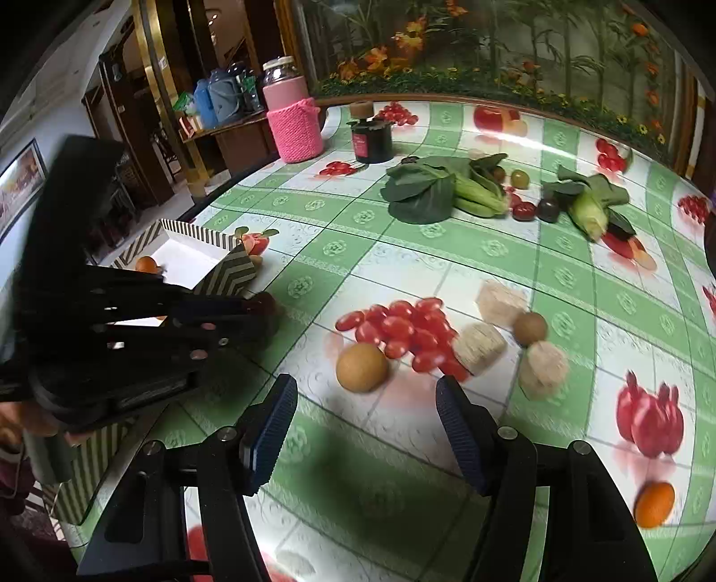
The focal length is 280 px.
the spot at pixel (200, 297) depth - 15.1 centimeters.
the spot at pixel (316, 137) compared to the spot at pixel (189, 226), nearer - The spot at pixel (189, 226).
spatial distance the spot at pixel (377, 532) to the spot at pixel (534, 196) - 35.2 centimeters.
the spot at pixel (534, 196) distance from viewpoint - 26.3 centimeters.
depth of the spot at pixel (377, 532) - 10.1 centimeters.
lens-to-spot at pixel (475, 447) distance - 7.2 centimeters.
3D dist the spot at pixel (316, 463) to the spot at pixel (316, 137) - 44.3 centimeters.
